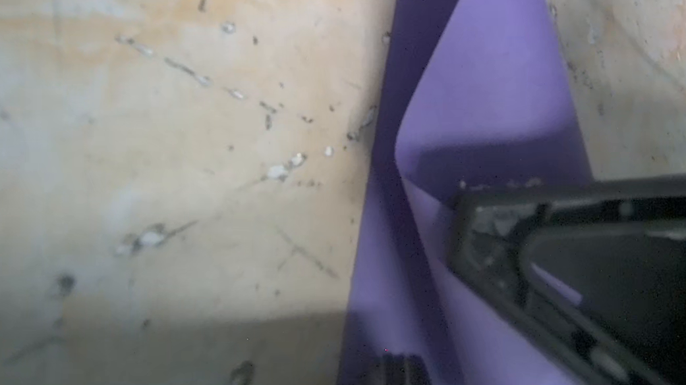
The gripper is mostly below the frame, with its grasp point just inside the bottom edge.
Q: How much distance separates the camera from the paper at (476, 110)?
A: about 10.2 cm
Q: From the end effector's own viewpoint, up or down to point at the paper at (476, 110)?
A: up
Q: How far must the arm move sideways so the gripper is aligned with the paper at (476, 110)?
A: 1.7 cm right
